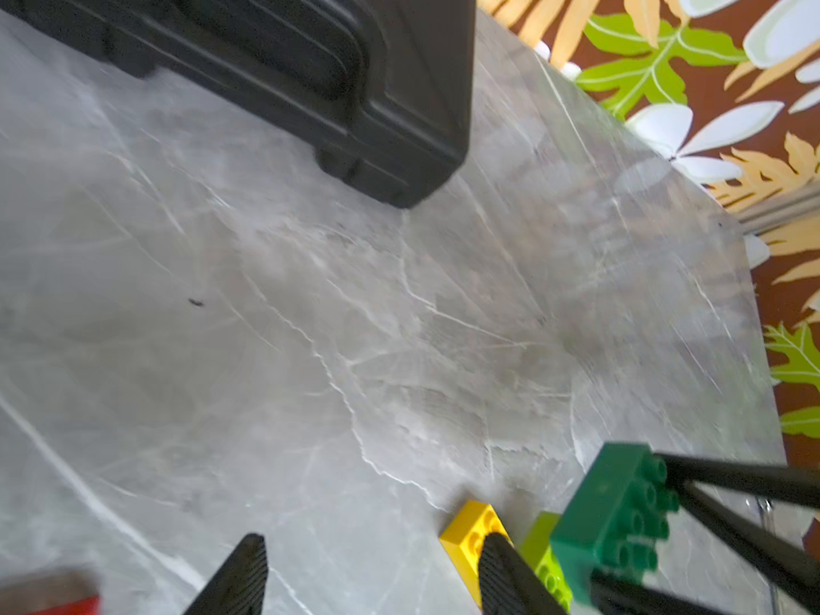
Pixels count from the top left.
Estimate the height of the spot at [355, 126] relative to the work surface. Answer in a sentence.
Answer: Measured up from the work surface, the spot at [355, 126] is at 4.9 cm.
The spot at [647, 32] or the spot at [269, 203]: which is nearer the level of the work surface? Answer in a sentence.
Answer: Of the spot at [647, 32] and the spot at [269, 203], the spot at [269, 203] is lower.
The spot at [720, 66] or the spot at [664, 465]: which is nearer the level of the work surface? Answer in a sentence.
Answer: Of the spot at [720, 66] and the spot at [664, 465], the spot at [720, 66] is lower.
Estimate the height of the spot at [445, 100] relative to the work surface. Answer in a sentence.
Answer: The spot at [445, 100] is 6.6 cm above the work surface.
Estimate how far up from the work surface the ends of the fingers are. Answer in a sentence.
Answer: The tool tip's height over the work surface is 10.8 cm.
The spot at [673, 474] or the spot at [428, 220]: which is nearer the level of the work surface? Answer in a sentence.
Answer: Of the spot at [673, 474] and the spot at [428, 220], the spot at [428, 220] is lower.
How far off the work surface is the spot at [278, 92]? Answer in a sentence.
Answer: The spot at [278, 92] is 4.2 cm above the work surface.
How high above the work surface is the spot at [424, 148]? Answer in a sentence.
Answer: Measured up from the work surface, the spot at [424, 148] is at 5.8 cm.
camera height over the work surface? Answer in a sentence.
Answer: The camera is 19.9 cm above the work surface.
